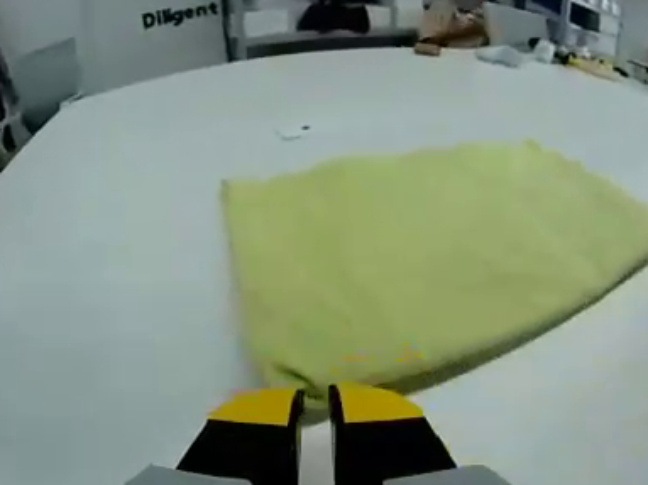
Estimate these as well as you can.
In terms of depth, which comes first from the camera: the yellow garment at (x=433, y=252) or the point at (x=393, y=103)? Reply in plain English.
It looks like the yellow garment at (x=433, y=252) is nearer.
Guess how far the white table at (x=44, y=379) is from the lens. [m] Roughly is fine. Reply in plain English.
The white table at (x=44, y=379) sits about 0.15m away.
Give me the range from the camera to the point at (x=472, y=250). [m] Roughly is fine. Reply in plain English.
It's 0.22m away.
